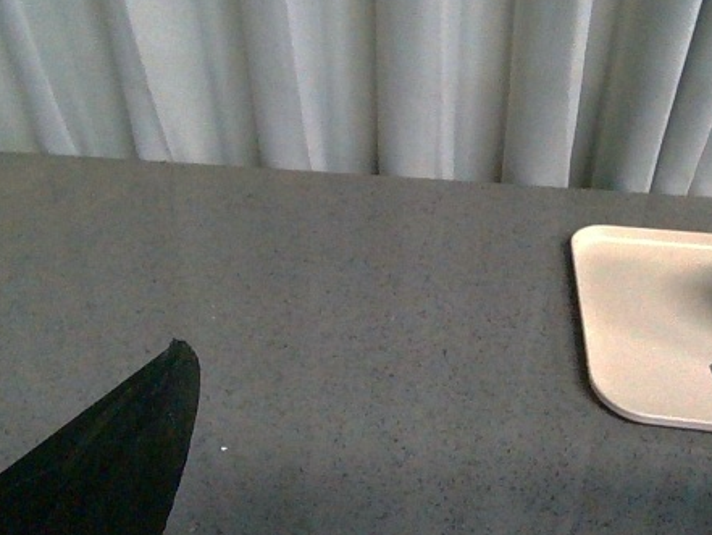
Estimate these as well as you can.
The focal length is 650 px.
What's the camera's distance to the spot at pixel (638, 471)? Answer in millimetres. Roughly is fine. The estimated depth of the spot at pixel (638, 471) from the camera is 362 millimetres.
distance from the spot at pixel (499, 44) to the spot at pixel (231, 387)? Answer in millimetres. Roughly is fine. The distance of the spot at pixel (499, 44) from the spot at pixel (231, 387) is about 399 millimetres.
Okay, the spot at pixel (265, 353) versus the spot at pixel (201, 146): which one's closer to the camera? Between the spot at pixel (265, 353) and the spot at pixel (201, 146), the lens is nearest to the spot at pixel (265, 353).
Depth of the spot at pixel (78, 122) from the viewer? Answer in millimetres. Roughly is fine. Seen from the camera, the spot at pixel (78, 122) lies at a depth of 725 millimetres.
Which is farther from the spot the photo was taken from, the spot at pixel (231, 387) or the spot at pixel (499, 44)? Of the spot at pixel (231, 387) and the spot at pixel (499, 44), the one with the larger depth is the spot at pixel (499, 44).
i need the depth for the spot at pixel (314, 146)
Answer in millimetres. Roughly is fine. The spot at pixel (314, 146) has a depth from the camera of 682 millimetres.
Judging from the image, how far is the spot at pixel (265, 353) from the spot at pixel (78, 122)? Answer in millimetres. Roughly is fine. The spot at pixel (265, 353) and the spot at pixel (78, 122) are 427 millimetres apart.
